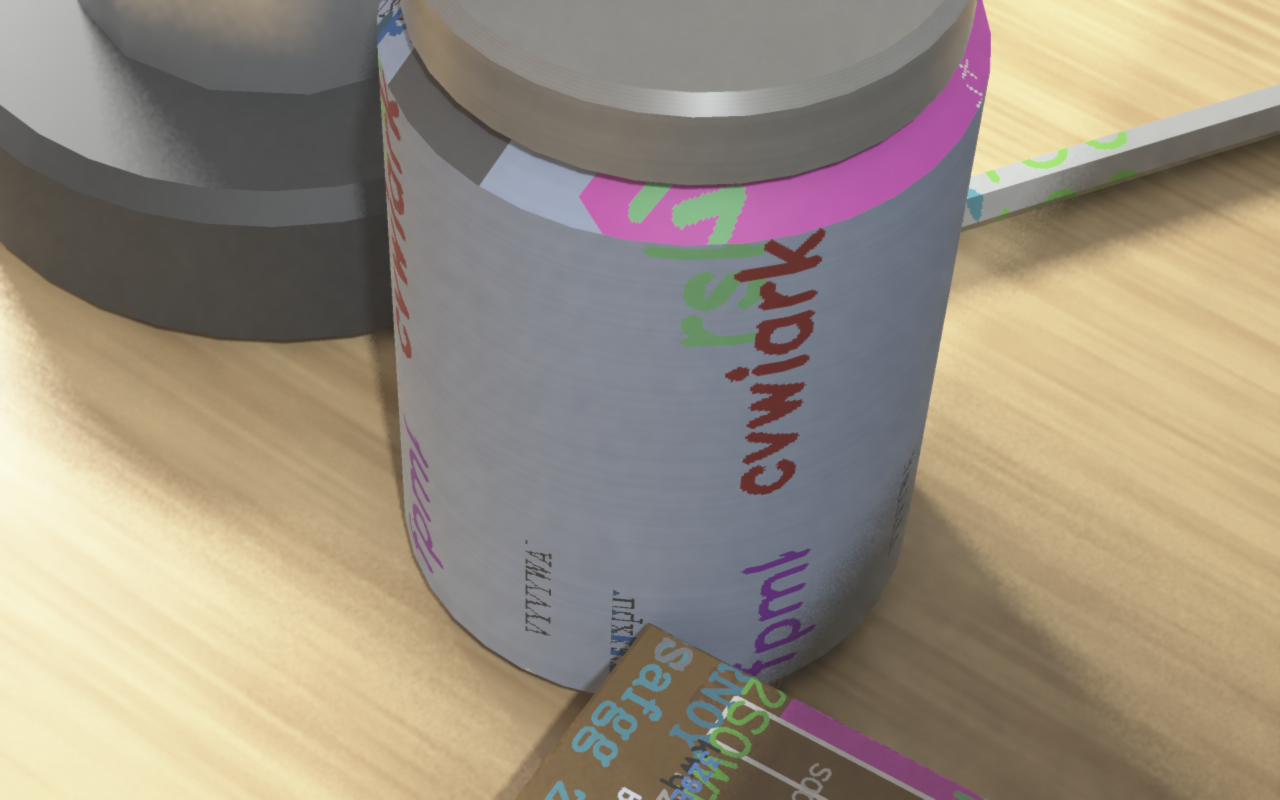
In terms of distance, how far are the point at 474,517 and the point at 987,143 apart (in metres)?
0.151

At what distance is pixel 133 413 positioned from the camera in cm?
42.3

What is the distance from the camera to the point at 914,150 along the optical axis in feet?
1.040

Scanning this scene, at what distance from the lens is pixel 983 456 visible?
1.389ft

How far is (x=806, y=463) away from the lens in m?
0.347

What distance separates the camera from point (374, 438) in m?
0.422

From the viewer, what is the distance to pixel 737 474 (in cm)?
34.3

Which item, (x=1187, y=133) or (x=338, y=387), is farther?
(x=1187, y=133)

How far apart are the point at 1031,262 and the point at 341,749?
15.4 cm

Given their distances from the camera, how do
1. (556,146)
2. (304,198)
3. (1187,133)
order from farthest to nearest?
(1187,133), (304,198), (556,146)

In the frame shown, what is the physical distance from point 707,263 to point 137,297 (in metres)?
0.148

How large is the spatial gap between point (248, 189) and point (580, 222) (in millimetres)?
114

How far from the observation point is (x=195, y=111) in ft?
1.378

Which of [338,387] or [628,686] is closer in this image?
[628,686]

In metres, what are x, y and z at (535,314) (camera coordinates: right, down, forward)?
(-0.013, -0.011, 0.325)

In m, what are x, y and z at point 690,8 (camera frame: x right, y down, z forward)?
(0.006, -0.047, 0.306)

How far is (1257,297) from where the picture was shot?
44.9 cm

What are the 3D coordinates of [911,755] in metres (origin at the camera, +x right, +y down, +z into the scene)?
(0.041, 0.053, 0.385)

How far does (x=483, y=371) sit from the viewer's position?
13.38 inches

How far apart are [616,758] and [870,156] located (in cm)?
9.2

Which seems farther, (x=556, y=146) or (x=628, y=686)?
(x=628, y=686)

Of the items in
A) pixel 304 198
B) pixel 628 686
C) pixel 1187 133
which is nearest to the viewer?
pixel 628 686

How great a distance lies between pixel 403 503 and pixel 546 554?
0.189 feet
